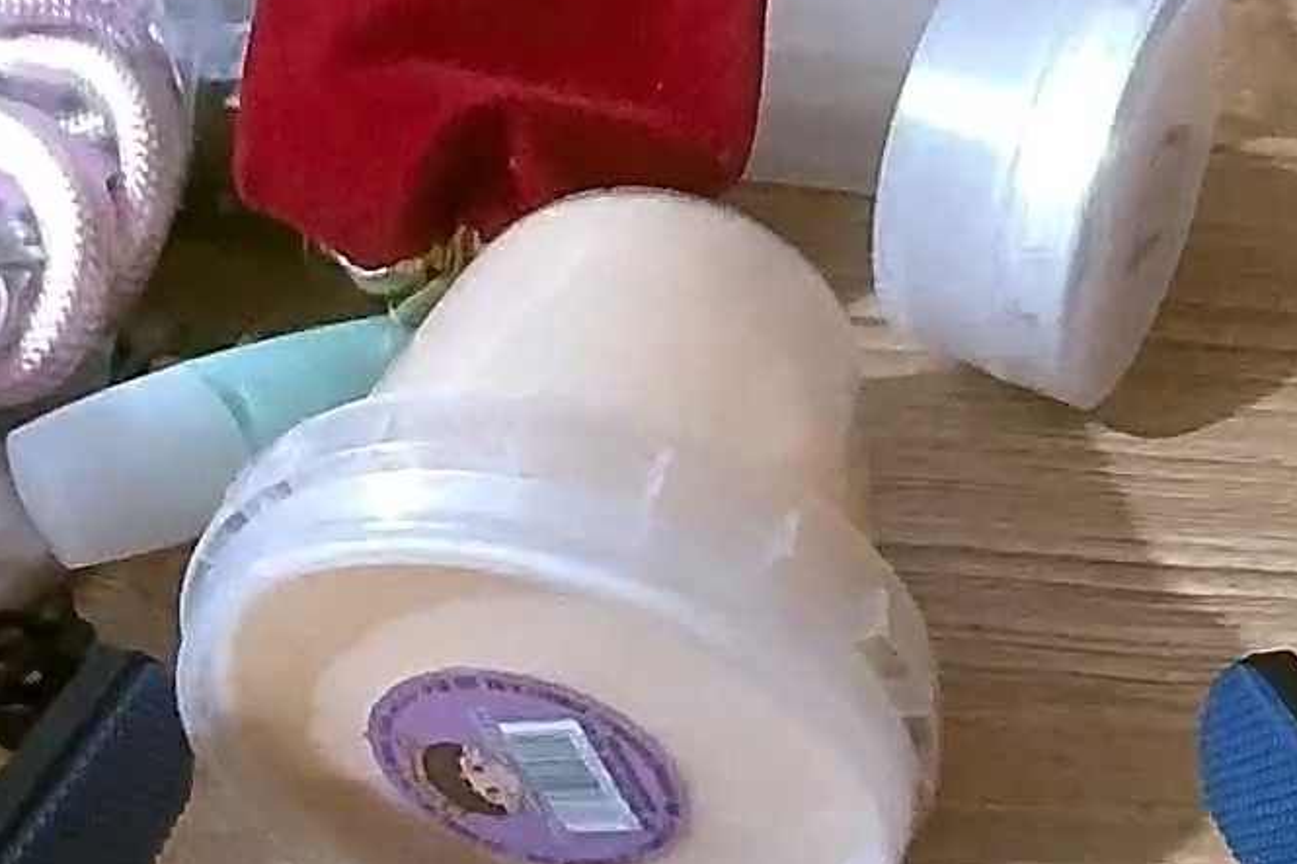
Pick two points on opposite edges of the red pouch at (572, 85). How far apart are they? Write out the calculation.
True span ≈ 7.6 cm
Edge pixels: (240, 85), (759, 85)
Apparent span = 759 - 240 = 519 px
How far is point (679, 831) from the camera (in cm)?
9.8
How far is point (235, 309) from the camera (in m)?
0.202
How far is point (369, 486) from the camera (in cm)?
8.7
